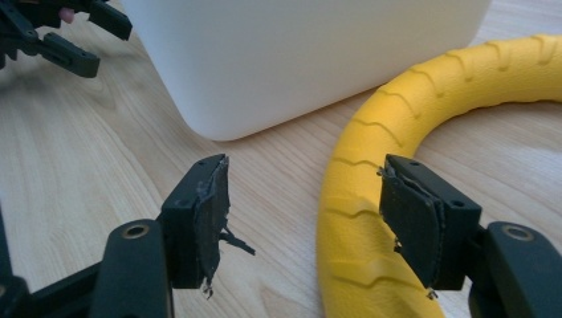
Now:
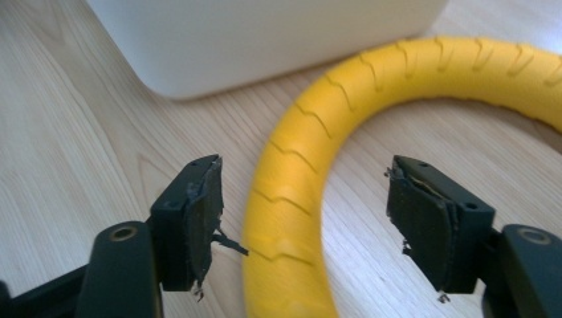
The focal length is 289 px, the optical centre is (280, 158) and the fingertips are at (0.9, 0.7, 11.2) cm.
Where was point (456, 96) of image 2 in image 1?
[522, 100]
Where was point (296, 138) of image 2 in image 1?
[363, 149]
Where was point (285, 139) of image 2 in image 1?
[352, 152]
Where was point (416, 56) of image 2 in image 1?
[472, 59]
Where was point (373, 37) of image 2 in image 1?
[416, 56]
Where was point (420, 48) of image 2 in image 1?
[474, 51]
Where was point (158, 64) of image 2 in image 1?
[206, 100]
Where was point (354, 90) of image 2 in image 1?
[414, 97]
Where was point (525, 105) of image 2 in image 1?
out of view
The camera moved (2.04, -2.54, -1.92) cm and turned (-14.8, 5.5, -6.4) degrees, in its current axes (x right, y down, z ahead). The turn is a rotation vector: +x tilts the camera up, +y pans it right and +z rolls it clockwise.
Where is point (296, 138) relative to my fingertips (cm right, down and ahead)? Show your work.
In image 1: (363, 149)
Lens distortion: small
Without the rotation = (363, 149) rotated by (14.8, -5.5, 6.4) degrees = (341, 81)
Disparity in y = 81 - 138 = -57 px
Pixels from centre = 81 - 158 = -77 px
Depth = (focal length * move down - pixels from centre * move ahead) / disparity = (289 * (-2.54) - (-77) * (-1.92)) / (-57) = (-734.06 - 147.84) / (-57) = -881.9 / (-57) = 15.5 cm
Right of the camera = (x - centre x) * depth / focal length = (296 - 280) * 15.5 / 289 = 0.9 cm
Down from the camera = (y - centre y) * depth / focal length = (138 - 158) * 15.5 / 289 = -1.1 cm
Offset = (right, down, depth) - fingertips = (0.9, -1.1, 15.5) - (0.9, 0.7, 11.2) = (0.0, -1.8, 4.3) cm
Between the fingers? no
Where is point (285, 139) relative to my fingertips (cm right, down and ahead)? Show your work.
In image 1: (352, 152)
Lens distortion: small
Without the rotation = (352, 152) rotated by (14.8, -5.5, 6.4) degrees = (330, 83)
Disparity in y = 83 - 139 = -56 px
Pixels from centre = 83 - 158 = -75 px
Depth = (focal length * move down - pixels from centre * move ahead) / disparity = (289 * (-2.54) - (-75) * (-1.92)) / (-56) = (-734.06 - 144) / (-56) = -878.06 / (-56) = 15.7 cm
Right of the camera = (x - centre x) * depth / focal length = (285 - 280) * 15.7 / 289 = 0.3 cm
Down from the camera = (y - centre y) * depth / focal length = (139 - 158) * 15.7 / 289 = -1.0 cm
Offset = (right, down, depth) - fingertips = (0.3, -1.0, 15.7) - (0.9, 0.7, 11.2) = (-0.6, -1.7, 4.5) cm
Between the fingers? no
